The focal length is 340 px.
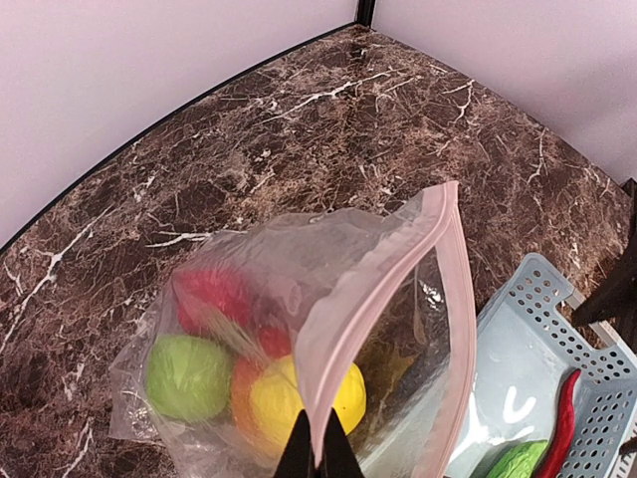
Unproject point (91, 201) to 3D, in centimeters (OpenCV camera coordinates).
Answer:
(-29.2, -5.2, 39.0)

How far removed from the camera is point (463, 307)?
0.519 feet

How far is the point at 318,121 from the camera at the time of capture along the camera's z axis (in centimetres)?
47.8

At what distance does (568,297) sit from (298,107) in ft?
1.445

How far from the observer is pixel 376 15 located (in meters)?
0.706

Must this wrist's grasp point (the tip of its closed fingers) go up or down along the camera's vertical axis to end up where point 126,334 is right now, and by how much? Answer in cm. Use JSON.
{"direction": "down", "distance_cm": 4.3}

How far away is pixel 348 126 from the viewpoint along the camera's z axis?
0.477 metres

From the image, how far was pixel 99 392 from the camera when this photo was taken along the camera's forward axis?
0.907 feet

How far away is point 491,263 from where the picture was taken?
1.228 feet

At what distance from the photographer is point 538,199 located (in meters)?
0.433

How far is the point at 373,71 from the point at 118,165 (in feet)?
1.501

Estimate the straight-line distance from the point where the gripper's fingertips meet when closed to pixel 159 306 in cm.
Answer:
28.4

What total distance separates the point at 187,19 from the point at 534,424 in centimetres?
68.4

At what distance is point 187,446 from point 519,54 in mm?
815

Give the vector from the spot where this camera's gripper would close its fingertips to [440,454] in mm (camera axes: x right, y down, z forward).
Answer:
(58, 45, 36)

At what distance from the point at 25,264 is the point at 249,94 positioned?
1.371 ft

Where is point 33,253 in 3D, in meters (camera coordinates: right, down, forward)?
(-0.363, 0.017, 0.346)

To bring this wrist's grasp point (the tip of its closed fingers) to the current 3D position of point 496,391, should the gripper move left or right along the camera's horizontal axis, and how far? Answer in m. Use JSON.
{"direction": "right", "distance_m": 0.190}

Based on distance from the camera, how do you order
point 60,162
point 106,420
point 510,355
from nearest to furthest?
point 106,420 < point 510,355 < point 60,162

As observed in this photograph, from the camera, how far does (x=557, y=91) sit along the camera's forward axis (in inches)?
19.99

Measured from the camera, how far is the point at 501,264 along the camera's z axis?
1.228ft

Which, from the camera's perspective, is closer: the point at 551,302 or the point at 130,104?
the point at 551,302

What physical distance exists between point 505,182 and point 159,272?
0.477 metres

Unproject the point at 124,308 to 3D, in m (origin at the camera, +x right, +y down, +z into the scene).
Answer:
(-0.198, 0.072, 0.324)

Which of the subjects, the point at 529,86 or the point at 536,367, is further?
the point at 529,86

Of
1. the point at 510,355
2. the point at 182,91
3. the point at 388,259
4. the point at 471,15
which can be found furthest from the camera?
the point at 471,15
